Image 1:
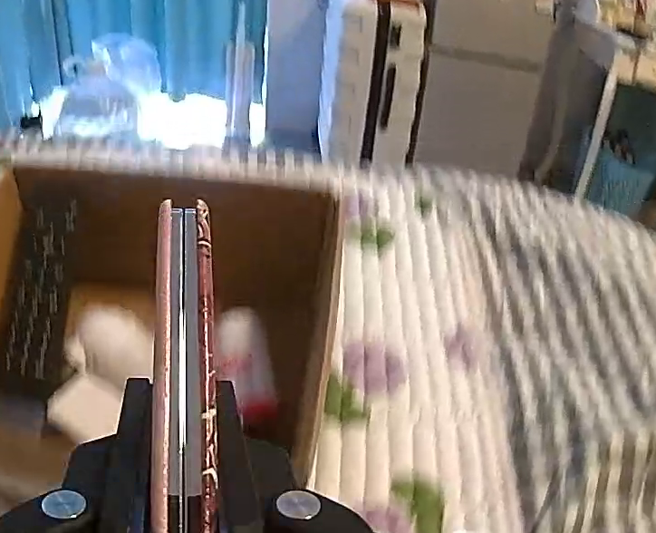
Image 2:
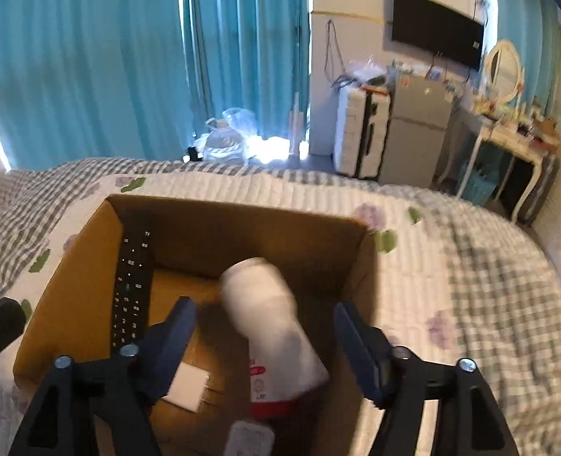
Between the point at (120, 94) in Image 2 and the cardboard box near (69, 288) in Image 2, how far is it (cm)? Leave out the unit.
134.7

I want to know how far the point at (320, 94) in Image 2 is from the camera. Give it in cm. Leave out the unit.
167.1

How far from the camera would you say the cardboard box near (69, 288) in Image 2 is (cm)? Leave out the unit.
14.3

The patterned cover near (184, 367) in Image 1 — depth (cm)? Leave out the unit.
9.2

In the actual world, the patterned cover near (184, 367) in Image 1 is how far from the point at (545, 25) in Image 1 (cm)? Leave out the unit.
185.3

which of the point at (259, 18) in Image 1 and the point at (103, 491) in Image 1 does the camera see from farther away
point at (259, 18) in Image 1

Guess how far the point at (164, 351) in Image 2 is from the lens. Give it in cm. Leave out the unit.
7.1

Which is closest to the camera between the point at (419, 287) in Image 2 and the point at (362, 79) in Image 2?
point at (419, 287) in Image 2

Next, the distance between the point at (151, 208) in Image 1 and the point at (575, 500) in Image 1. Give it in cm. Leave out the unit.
33.2

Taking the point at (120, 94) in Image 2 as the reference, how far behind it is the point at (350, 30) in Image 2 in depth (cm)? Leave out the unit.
28.0

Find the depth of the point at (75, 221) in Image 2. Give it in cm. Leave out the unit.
28.5

